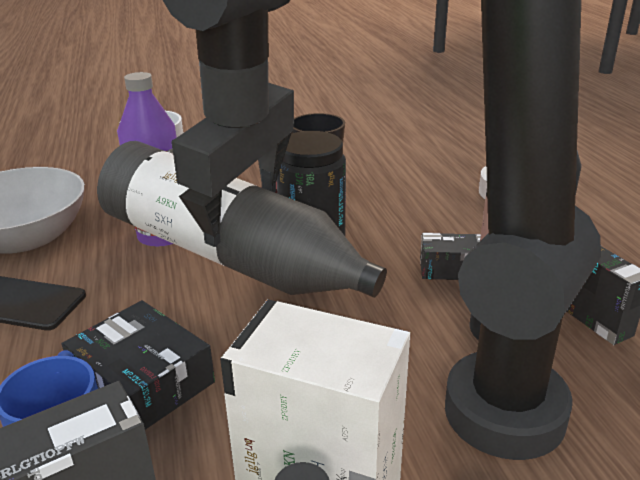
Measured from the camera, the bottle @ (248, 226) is 24 inches away.
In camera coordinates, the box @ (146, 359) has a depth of 22 inches.
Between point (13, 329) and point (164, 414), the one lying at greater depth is point (13, 329).
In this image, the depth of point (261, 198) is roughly 25 inches.
